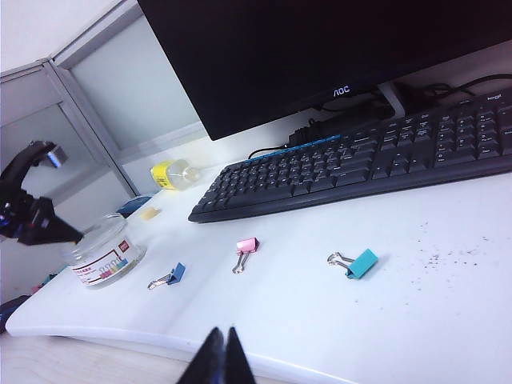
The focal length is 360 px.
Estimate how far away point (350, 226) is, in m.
0.371
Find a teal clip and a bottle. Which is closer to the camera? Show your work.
Teal clip: at (360, 266), depth ≈ 29.7 cm
Bottle: at (171, 174), depth ≈ 71.7 cm
Depths: 29.7 < 71.7
Closer: teal clip
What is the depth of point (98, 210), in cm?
91.1
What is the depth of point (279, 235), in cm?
41.8
